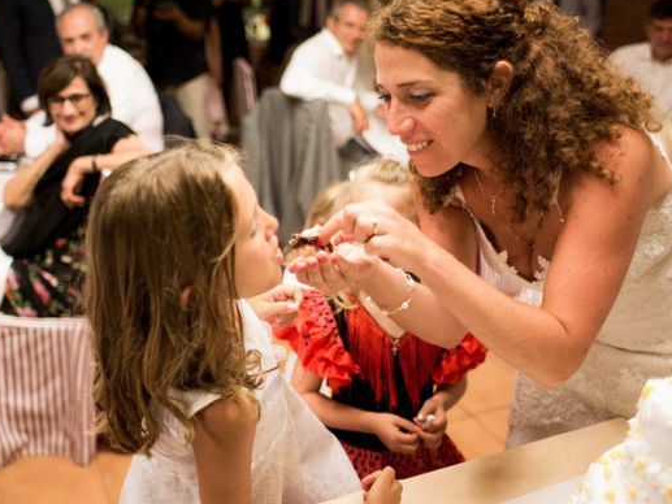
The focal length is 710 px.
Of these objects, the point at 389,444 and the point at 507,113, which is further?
the point at 389,444

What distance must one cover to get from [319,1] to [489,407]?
13.4 ft

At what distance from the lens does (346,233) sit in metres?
1.12

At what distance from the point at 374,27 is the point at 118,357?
67cm

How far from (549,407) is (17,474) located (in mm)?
1848

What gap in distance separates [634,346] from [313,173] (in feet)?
7.56

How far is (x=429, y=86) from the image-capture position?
42.9 inches

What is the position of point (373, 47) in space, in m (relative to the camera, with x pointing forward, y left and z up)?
(1.20, -0.06, 0.35)

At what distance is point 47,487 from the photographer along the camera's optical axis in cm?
237

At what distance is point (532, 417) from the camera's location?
1.56 metres

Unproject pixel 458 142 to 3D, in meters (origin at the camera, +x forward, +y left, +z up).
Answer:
(1.14, -0.20, 0.18)

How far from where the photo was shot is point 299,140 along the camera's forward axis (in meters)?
3.53

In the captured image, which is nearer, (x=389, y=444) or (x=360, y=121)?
(x=389, y=444)

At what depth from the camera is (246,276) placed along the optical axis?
102 cm

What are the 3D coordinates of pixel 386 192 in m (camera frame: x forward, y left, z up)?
(1.70, -0.12, 0.14)

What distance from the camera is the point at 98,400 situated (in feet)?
3.39

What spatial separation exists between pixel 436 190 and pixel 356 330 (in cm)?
41

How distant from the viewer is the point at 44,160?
7.99 ft

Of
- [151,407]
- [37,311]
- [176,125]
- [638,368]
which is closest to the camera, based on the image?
[151,407]

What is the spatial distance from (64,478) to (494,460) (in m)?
1.78

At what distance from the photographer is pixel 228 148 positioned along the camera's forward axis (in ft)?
3.49

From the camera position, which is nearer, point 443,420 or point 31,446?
point 443,420

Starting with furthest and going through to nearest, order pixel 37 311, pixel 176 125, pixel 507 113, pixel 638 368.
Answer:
pixel 176 125, pixel 37 311, pixel 638 368, pixel 507 113
